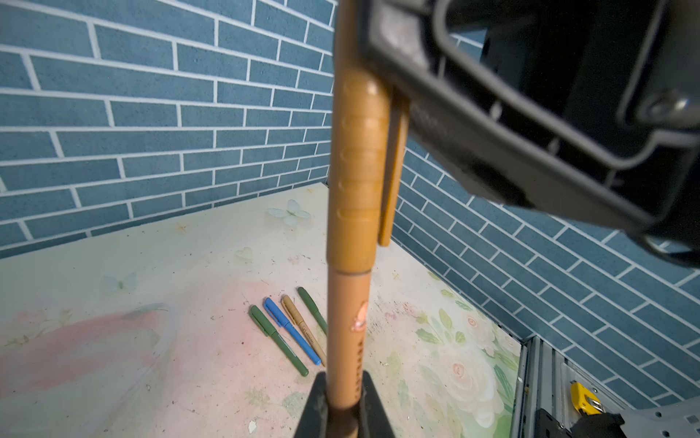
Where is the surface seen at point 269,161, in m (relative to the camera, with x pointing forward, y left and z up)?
(0.613, 0.181, 0.170)

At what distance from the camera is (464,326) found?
564 mm

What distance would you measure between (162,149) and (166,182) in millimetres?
63

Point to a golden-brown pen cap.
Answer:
(357, 171)

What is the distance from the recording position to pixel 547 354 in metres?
0.58

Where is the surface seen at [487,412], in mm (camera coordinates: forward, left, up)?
(431, -258, -293)

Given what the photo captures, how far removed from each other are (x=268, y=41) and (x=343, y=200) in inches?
20.45

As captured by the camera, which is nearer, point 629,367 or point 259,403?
point 259,403

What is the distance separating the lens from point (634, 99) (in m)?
0.06

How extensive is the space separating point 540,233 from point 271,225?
0.62 meters

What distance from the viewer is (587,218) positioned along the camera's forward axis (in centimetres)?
6.5

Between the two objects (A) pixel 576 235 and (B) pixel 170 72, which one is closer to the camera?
(B) pixel 170 72

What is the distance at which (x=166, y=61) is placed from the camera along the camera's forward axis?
1.172ft

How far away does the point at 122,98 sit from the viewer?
13.60 inches

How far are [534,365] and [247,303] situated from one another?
0.63m

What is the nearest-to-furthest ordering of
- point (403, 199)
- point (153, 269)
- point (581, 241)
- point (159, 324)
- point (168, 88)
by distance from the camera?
point (159, 324) < point (168, 88) < point (153, 269) < point (581, 241) < point (403, 199)

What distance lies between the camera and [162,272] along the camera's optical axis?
408 mm

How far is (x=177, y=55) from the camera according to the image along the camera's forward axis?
1.186 feet
